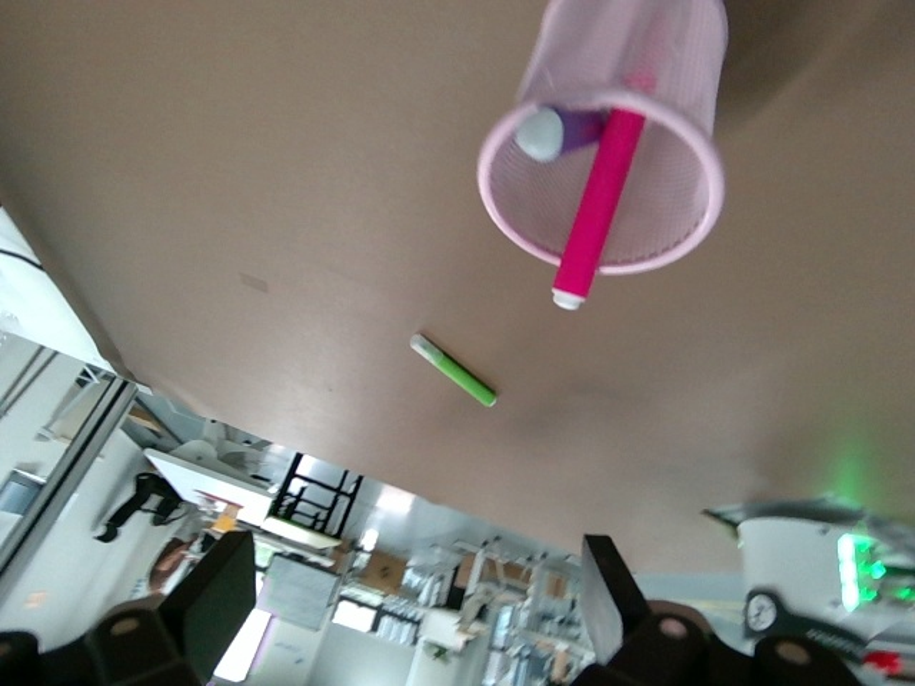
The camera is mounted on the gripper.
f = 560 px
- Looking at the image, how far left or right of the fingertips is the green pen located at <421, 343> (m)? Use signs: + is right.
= -0.026
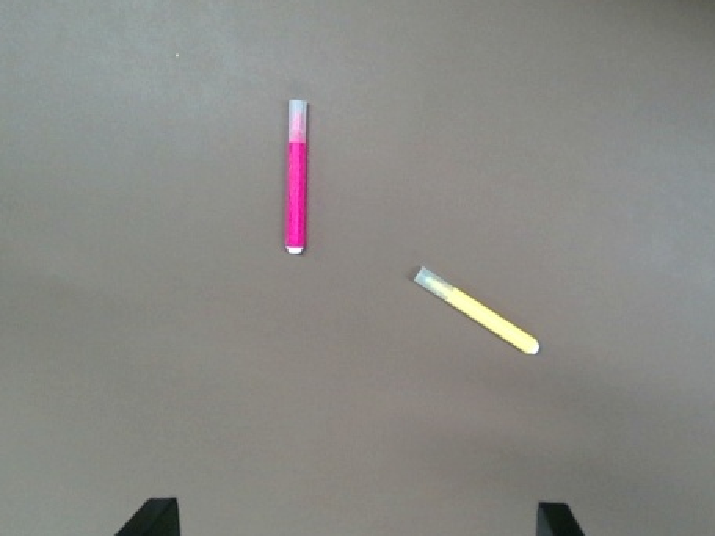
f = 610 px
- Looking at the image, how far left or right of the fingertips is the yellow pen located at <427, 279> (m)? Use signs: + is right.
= 0.035
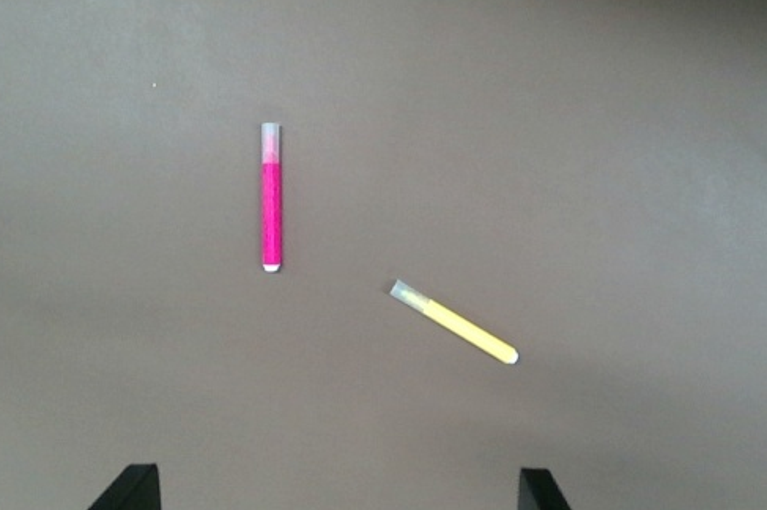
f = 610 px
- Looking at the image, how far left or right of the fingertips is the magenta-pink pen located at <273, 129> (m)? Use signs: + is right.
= -0.087
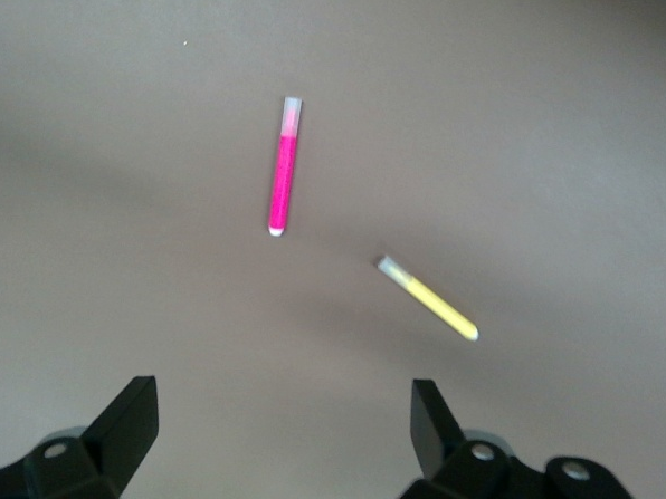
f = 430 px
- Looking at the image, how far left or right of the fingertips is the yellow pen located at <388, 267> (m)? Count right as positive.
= 0.086
